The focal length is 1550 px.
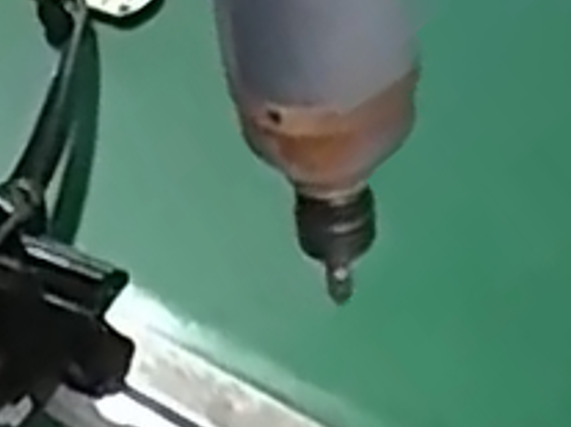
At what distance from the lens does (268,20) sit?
0.31 m

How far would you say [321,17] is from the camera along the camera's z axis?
30.4 centimetres

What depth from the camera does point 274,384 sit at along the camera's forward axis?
44.2 cm

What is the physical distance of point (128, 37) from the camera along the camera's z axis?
0.55m

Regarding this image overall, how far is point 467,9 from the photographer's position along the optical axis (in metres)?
0.51

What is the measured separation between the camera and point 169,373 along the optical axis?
437 millimetres

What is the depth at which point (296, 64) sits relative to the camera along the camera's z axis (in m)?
0.31

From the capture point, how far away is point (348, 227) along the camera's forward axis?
36.4 centimetres
